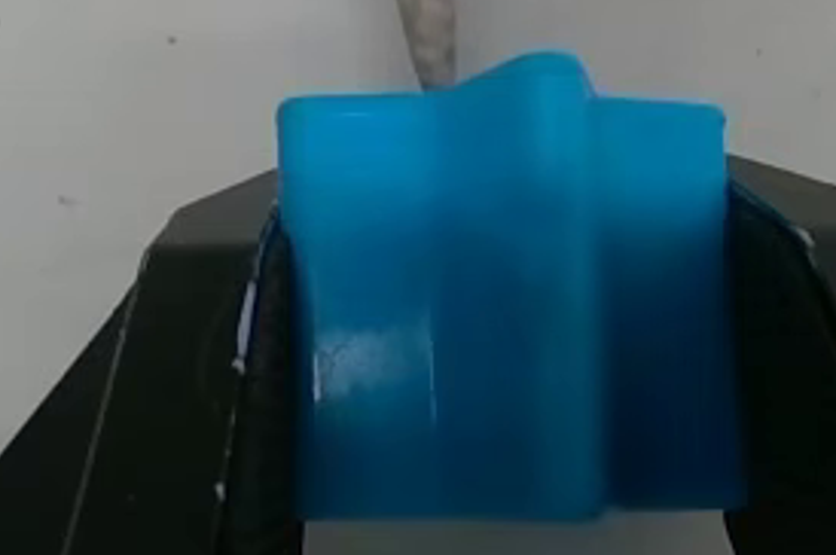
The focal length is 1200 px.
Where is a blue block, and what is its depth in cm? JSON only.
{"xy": [504, 309], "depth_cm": 7.6}
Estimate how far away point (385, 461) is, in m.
0.078
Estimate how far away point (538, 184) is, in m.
0.076
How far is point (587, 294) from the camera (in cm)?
7.6
